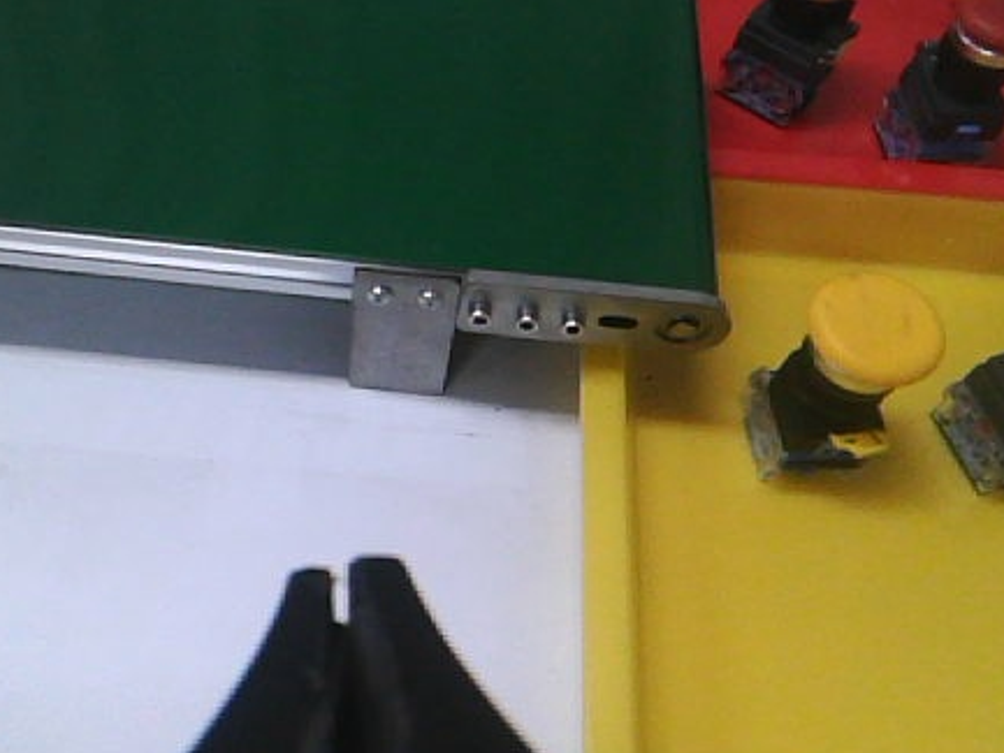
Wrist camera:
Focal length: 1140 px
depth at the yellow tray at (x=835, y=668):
350 mm
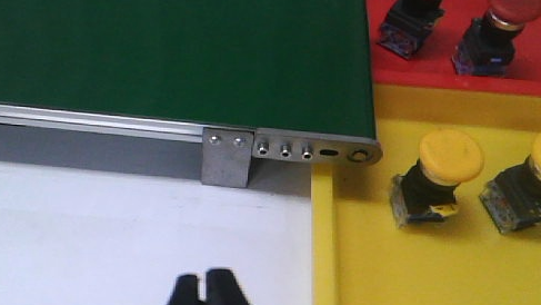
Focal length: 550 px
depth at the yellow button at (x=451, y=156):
330 mm
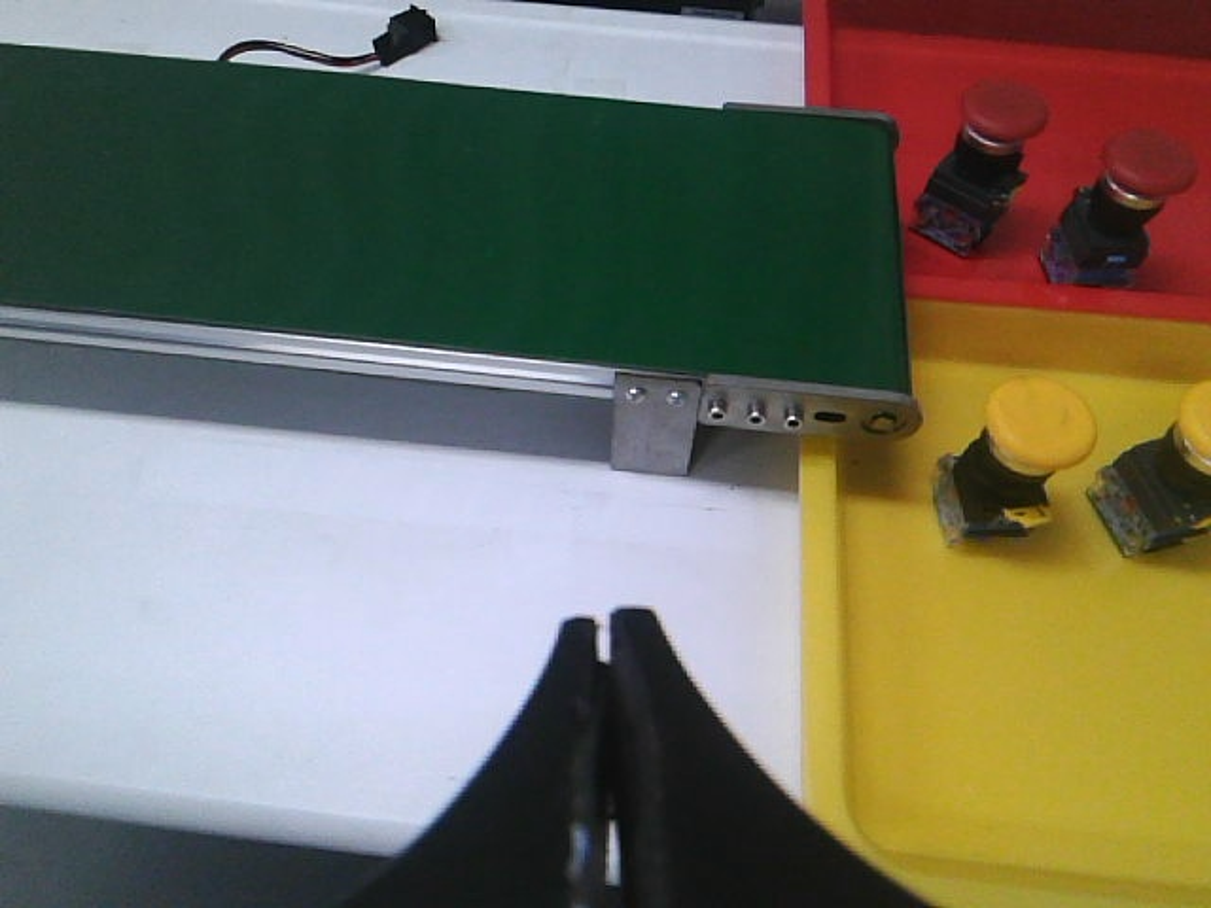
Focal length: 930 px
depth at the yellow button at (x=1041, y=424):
324 mm
